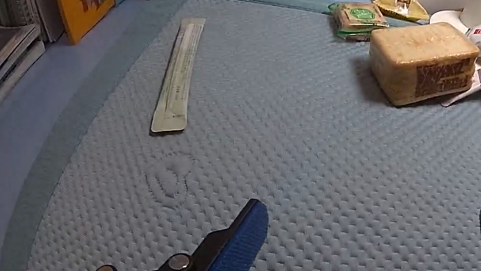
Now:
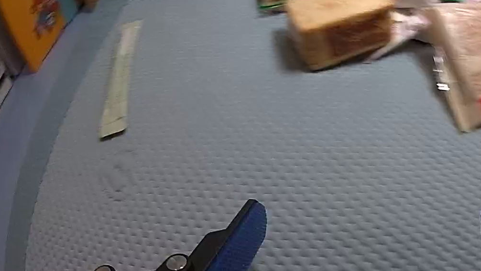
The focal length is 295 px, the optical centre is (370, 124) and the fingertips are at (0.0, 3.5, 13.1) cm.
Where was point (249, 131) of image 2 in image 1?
[333, 158]
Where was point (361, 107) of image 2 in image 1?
[443, 148]
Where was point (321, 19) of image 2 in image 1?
[411, 55]
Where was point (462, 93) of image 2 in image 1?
out of view
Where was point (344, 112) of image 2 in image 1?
[428, 151]
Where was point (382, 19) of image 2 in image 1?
[467, 65]
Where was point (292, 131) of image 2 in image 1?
[378, 164]
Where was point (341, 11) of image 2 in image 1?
[430, 51]
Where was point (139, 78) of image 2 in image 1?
[202, 78]
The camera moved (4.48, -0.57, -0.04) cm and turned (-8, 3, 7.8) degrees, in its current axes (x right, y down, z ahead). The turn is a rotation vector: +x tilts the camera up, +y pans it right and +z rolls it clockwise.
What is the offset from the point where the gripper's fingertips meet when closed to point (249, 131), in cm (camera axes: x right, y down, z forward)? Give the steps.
Same point in image 1: (333, 158)
Lens distortion: too large to triangulate
Depth ≈ 17.2 cm
Right of the camera ≈ -7.5 cm
Down from the camera ≈ 0.5 cm
From the fingertips = (right, down, depth) − fingertips = (-7.5, 0.5, 17.2) − (0.0, 3.5, 13.1) = (-7.5, -3.0, 4.1) cm
Between the fingers? no
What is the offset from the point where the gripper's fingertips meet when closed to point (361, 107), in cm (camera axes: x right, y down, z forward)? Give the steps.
Same point in image 1: (443, 148)
Lens distortion: small
With the camera's turn undone = (443, 148) rotated by (8, -3, -7.8) degrees = (427, 98)
Shift in x = 427 − 361 = 66 px
Pixels from centre = 427 − 370 = 57 px
Depth = (focal length × move right − pixels from centre × move ahead) / shift = (295 × 4.48 − 57 × (-0.04)) / 66 = (1321.6 − (-2.28)) / 66 = 1323.88 / 66 = 20.1 cm
Right of the camera = (x − centre x) × depth / focal length = (361 − 370) × 20.1 / 295 = -0.6 cm
Down from the camera = (y − centre y) × depth / focal length = (107 − 124) × 20.1 / 295 = -1.2 cm
From the fingertips = (right, down, depth) − fingertips = (-0.6, -1.2, 20.1) − (0.0, 3.5, 13.1) = (-0.6, -4.7, 7.0) cm
Between the fingers? no
